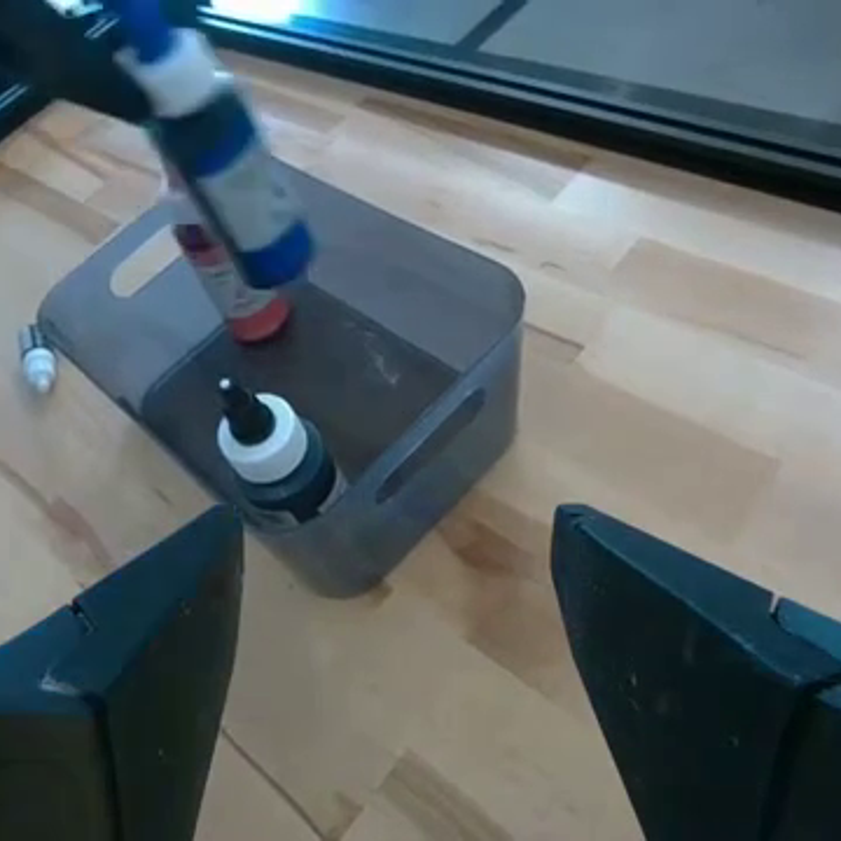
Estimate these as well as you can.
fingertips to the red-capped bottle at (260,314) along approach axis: 11.5 in
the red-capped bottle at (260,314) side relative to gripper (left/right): left
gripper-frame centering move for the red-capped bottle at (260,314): 2.1 in to the left; 1.3 in down
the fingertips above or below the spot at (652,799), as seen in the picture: above
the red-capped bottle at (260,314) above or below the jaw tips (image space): above
